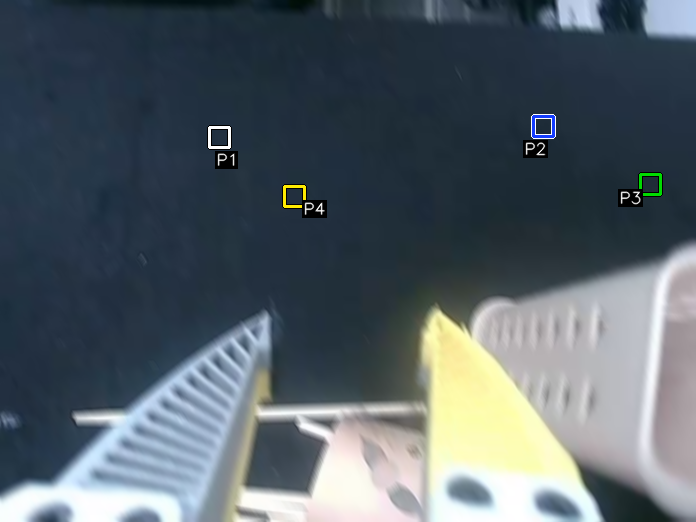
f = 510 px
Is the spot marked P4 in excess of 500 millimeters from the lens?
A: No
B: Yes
A: No

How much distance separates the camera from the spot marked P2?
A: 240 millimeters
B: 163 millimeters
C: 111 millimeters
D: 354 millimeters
D: 354 millimeters

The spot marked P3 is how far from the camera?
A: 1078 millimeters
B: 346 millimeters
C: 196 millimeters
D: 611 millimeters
B: 346 millimeters

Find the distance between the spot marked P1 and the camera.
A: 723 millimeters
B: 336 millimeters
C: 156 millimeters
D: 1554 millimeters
B: 336 millimeters

